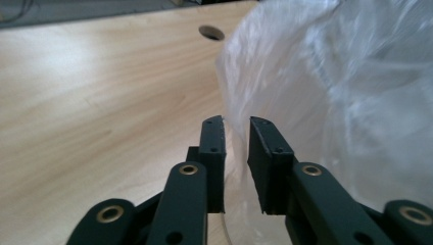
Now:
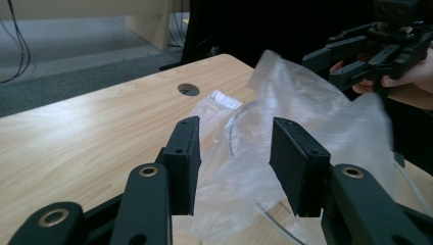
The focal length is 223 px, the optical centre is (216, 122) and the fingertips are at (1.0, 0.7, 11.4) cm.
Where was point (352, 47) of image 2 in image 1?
out of view
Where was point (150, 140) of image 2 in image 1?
[163, 84]
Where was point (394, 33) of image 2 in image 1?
out of view
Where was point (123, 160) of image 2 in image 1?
[127, 104]
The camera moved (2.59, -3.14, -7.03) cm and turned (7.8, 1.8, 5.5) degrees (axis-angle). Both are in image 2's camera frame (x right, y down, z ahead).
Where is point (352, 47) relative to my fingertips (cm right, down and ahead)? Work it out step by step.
Same point in image 1: out of view, so can't triangulate
Estimated depth: about 27.5 cm
Right of the camera: about 17.0 cm
Down from the camera: about -9.4 cm
Offset = (right, down, depth) - fingertips = (17.0, -9.4, 27.5) - (1.0, 0.7, 11.4) = (16.0, -10.1, 16.1) cm
Between the fingers? no
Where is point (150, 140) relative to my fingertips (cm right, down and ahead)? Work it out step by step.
Same point in image 1: (163, 84)
Lens distortion: small
With the camera's turn undone = (163, 84) rotated by (-7.8, -1.8, -5.5) degrees = (154, 120)
Shift in y = 120 - 140 = -20 px
Pixels from centre = 120 - 122 = -2 px
Depth = (focal length * move down - pixels from centre * move ahead) / shift = (223 * (-3.14) - (-2) * (-7.03)) / (-20) = (-700.22 - 14.06) / (-20) = -714.28 / (-20) = 35.7 cm
Right of the camera = (x - centre x) * depth / focal length = (150 - 216) * 35.7 / 223 = -10.6 cm
Down from the camera = (y - centre y) * depth / focal length = (140 - 122) * 35.7 / 223 = 2.9 cm
Offset = (right, down, depth) - fingertips = (-10.6, 2.9, 35.7) - (1.0, 0.7, 11.4) = (-11.6, 2.2, 24.3) cm
Between the fingers? no
